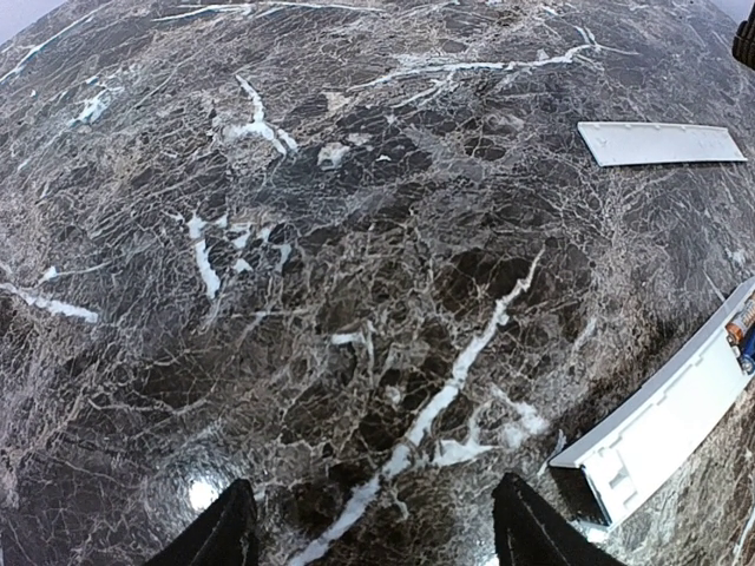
teleop check: sideways distance from claw to the white cover plate at (615, 142)?
[a] 12.9 cm left [b] 12.9 cm right
b
What distance along the pointing axis separates the jaws from the white cover plate at (615, 142)?
[a] 3.3 cm [b] 13.3 cm [c] 5.2 cm [d] 8.3 cm
b
Camera frame question: should the TCP go up or down to point at the white cover plate at (615, 142)?
[a] down [b] up
b
